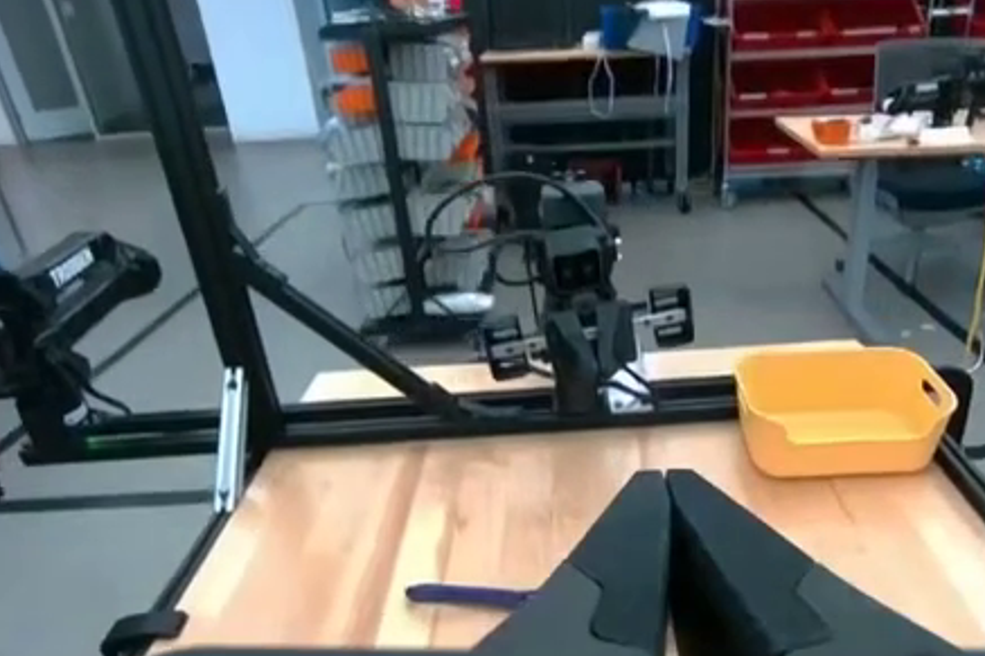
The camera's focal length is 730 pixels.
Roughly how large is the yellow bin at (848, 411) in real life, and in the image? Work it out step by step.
True span ≈ 20.4 cm
Opposite edges: (739, 416), (953, 406)
Span in the image = √((953 − 739)² + (416 − 406)²) = 214 px
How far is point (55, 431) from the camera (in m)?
0.803
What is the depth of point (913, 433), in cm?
75.1
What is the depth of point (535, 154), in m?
4.216
